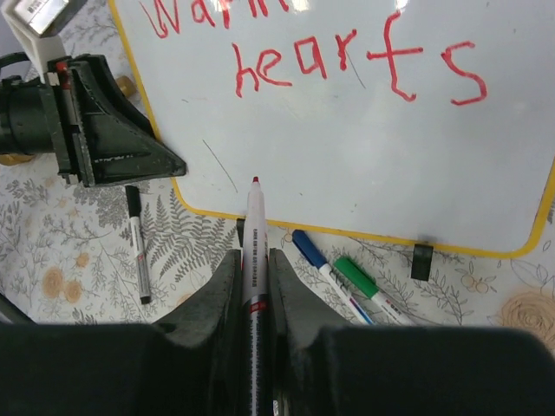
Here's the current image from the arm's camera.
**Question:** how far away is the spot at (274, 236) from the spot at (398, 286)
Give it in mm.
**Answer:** 120

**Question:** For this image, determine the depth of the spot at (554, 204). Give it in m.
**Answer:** 0.29

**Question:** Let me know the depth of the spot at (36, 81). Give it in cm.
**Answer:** 30

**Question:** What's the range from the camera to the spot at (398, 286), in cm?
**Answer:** 31

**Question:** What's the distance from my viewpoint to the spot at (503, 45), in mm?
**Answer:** 200

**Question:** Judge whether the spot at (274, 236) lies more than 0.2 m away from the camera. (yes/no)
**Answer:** yes

